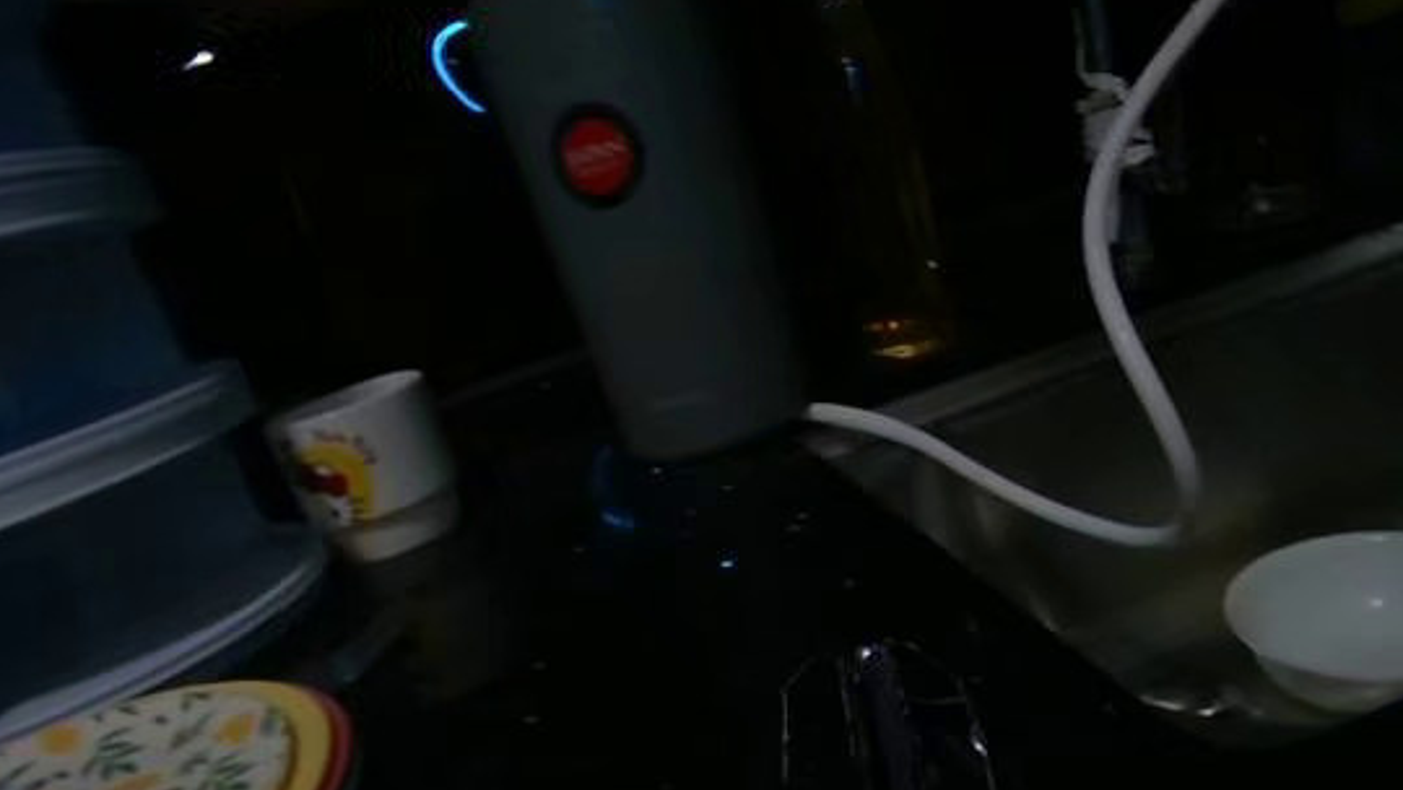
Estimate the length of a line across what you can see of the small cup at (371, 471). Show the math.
Real size: about 7.9 cm
Edge pixels: (298, 500), (446, 442)
Size in the image = sqrt((446 - 298)^2 + (500 - 442)^2) = 159 px
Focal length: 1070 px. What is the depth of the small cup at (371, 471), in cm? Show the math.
Depth = focal length * real size / size in the image = 1070 * 7.9 / 159 = 53.2 cm
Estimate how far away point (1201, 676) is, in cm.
63.4
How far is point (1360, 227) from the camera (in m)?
0.662
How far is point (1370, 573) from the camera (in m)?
0.615
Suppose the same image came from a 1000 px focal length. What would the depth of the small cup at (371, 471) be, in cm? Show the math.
Depth = focal length * real size / size in the image = 1000 * 7.9 / 159 = 49.7 cm
